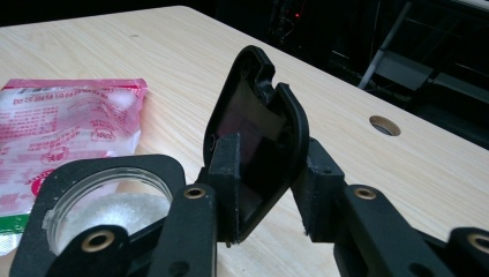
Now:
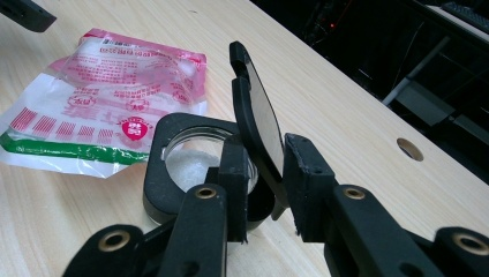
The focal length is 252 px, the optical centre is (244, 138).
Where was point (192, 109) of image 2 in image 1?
[119, 144]
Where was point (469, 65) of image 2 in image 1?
[438, 23]
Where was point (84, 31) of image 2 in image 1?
[3, 84]
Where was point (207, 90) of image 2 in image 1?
[151, 116]
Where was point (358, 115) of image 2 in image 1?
[324, 103]
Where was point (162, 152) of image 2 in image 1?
[44, 219]
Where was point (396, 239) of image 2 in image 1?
on the gripper
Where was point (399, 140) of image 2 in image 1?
[372, 118]
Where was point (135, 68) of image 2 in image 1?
[55, 113]
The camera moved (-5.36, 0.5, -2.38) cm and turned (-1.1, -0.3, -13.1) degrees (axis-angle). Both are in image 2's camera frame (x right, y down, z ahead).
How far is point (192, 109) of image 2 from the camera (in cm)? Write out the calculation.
Match in image 1: (119, 144)
Lens distortion: small
Corrected for the turn = (119, 144) rotated by (1.1, 0.3, 13.1) degrees = (123, 111)
Parallax in x = 123 − 192 = -69 px
Pixels from centre = 123 − 244 = -121 px
Depth = (focal length × move right − pixels from centre × move ahead) ÷ parallax = (252 × (-5.36) − (-121) × (-2.38)) ÷ (-69) = (-1350.72 − 287.98) ÷ (-69) = -1638.7 ÷ (-69) = 23.7 cm
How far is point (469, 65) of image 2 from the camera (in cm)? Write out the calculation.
Match in image 1: (438, 23)
Lens distortion: small
Corrected for the turn = (438, 23) rotated by (1.1, 0.3, 13.1) degrees = (463, 65)
Parallax in x = 463 − 469 = -6 px, too small to triangulate
Estimated depth ≈ 142.0 cm
